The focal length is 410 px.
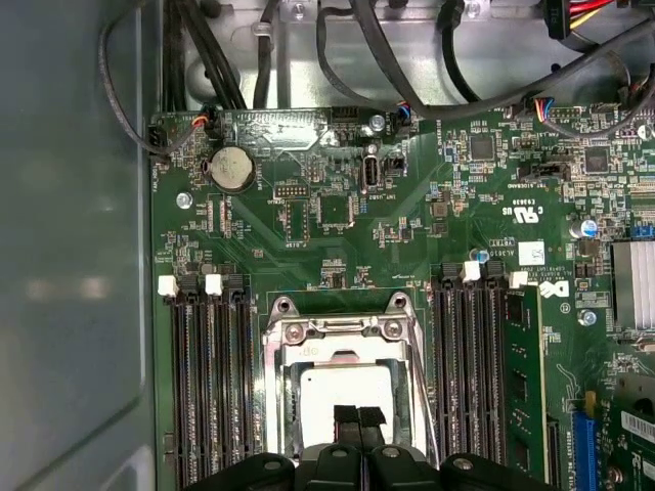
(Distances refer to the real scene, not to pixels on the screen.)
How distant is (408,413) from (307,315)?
68mm

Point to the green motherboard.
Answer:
(308, 235)

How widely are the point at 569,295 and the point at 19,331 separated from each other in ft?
0.73

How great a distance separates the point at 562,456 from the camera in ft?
0.64

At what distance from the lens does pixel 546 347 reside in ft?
0.65

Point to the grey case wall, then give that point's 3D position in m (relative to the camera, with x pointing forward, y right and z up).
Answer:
[72,257], at (0.136, -0.086, -0.002)

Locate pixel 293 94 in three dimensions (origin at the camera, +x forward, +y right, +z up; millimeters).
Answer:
(212, -18, 82)

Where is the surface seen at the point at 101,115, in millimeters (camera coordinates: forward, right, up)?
(158, -89, 54)

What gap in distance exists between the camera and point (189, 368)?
190 mm

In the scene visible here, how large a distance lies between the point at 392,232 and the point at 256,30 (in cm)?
12.8

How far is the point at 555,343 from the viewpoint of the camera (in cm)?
19.7

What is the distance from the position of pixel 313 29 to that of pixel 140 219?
0.436 feet

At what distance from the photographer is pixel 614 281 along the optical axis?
0.652 ft

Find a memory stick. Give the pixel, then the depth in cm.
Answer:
(522, 380), 17.6 cm

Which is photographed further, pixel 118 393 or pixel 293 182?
pixel 293 182

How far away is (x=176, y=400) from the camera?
188mm

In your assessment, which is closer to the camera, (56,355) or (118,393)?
(56,355)

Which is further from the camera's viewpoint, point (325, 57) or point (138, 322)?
point (325, 57)

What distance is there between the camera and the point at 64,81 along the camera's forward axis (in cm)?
13.5

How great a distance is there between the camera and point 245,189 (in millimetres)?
196

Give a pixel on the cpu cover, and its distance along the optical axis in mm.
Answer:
[343,351], 188 mm
